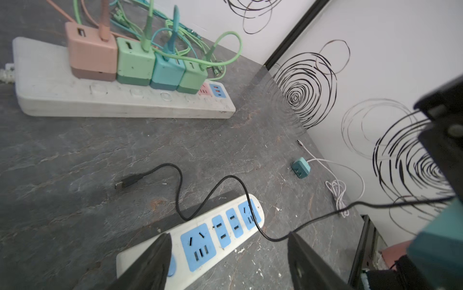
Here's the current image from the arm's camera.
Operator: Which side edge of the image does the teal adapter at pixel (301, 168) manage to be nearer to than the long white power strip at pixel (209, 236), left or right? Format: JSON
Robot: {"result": "right"}
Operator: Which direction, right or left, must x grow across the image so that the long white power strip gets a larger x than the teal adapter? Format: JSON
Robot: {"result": "left"}
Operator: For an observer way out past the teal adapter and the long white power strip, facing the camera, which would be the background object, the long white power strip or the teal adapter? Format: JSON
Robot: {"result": "the long white power strip"}
